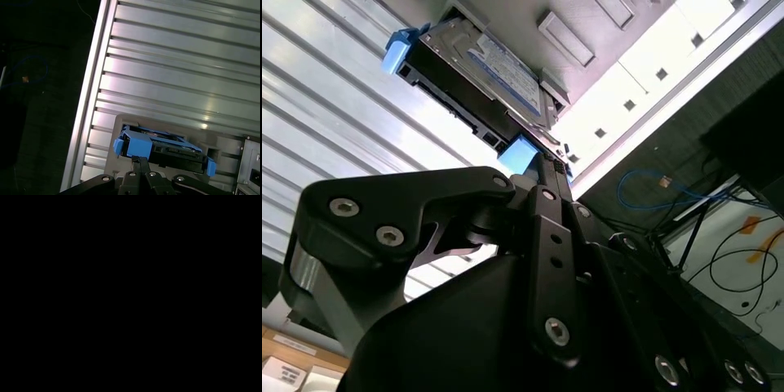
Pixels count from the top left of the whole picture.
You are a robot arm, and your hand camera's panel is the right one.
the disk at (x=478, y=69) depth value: 7.1 inches.
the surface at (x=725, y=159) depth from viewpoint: 44.6 inches.
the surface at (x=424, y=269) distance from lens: 17.7 inches.
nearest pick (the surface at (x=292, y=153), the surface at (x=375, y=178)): The surface at (x=375, y=178).
